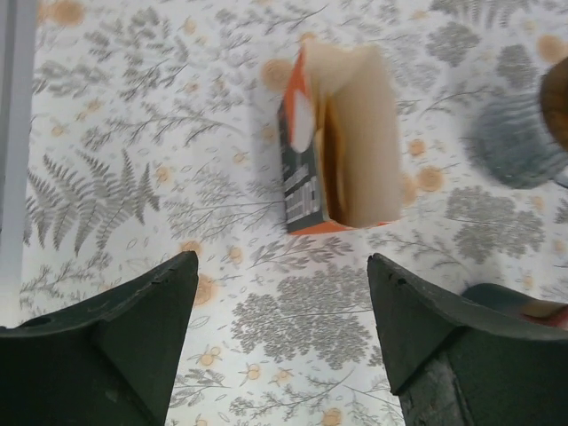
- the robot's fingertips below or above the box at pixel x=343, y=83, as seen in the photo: below
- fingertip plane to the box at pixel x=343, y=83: 173 mm
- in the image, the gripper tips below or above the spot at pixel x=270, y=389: above
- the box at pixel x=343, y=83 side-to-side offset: 47 mm right
